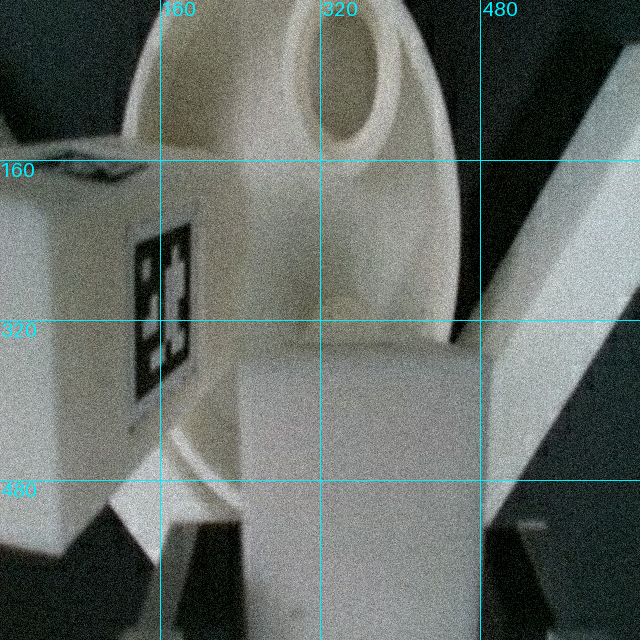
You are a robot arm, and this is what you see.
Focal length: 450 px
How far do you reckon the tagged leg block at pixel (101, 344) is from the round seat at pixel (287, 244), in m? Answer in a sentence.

They're about 0.076 meters apart.

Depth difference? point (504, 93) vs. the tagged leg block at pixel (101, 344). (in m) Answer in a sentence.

It's 0.066 meters deeper.

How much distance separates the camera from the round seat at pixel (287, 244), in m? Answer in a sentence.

I'd estimate 0.150 meters.

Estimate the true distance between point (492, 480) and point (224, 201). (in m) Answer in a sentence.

The distance is about 0.091 meters.

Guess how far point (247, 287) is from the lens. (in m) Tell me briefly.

Roughly 0.152 meters from the viewpoint.

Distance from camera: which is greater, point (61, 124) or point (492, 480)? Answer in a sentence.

Point (61, 124) is further away.

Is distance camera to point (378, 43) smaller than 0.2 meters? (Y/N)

Y

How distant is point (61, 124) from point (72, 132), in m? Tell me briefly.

About 0.004 meters, straight-line.

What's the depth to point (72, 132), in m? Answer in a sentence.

I'd say 0.155 meters.

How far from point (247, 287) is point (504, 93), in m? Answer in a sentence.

I'd say 0.092 meters.

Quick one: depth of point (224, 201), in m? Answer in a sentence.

The camera is 0.125 meters from point (224, 201).

